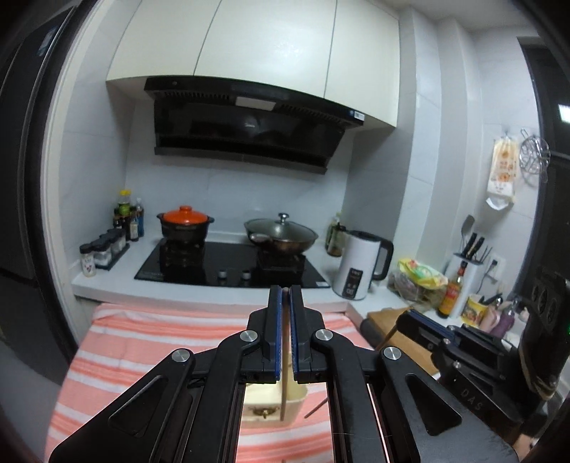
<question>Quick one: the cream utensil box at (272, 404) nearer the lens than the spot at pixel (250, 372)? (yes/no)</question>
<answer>No</answer>
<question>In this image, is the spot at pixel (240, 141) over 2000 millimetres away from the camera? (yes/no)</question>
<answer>No</answer>
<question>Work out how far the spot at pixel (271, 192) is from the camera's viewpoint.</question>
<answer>Approx. 1181 millimetres</answer>
